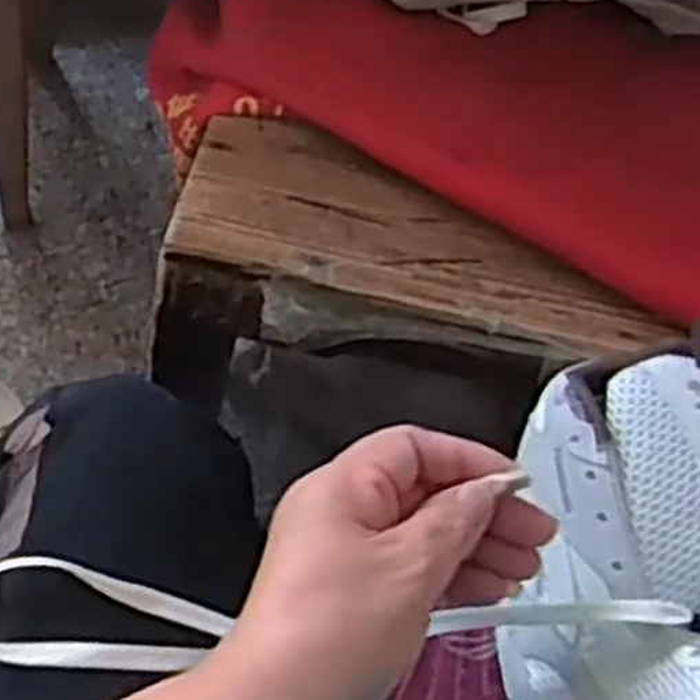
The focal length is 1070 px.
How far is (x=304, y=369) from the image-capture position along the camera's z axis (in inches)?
28.18

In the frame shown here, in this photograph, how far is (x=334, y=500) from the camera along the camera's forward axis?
0.387m

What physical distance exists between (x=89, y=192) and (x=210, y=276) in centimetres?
52.3

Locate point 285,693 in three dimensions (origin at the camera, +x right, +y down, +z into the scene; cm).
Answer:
(-2.2, 10.5, 35.1)

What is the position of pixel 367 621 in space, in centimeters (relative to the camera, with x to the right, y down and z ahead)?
(0.4, 8.6, 36.4)

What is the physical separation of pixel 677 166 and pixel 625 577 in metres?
0.293

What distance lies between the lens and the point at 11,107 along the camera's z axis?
815 millimetres

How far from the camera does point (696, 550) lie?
44.4 centimetres

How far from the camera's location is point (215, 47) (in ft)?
1.839

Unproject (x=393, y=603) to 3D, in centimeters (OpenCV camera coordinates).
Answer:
(1.2, 8.1, 36.9)

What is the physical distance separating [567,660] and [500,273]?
169mm

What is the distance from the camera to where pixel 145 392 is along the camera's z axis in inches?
20.11

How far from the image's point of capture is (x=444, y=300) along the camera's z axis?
0.514 meters

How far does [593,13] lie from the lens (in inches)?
24.05

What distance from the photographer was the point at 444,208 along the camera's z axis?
0.528 meters
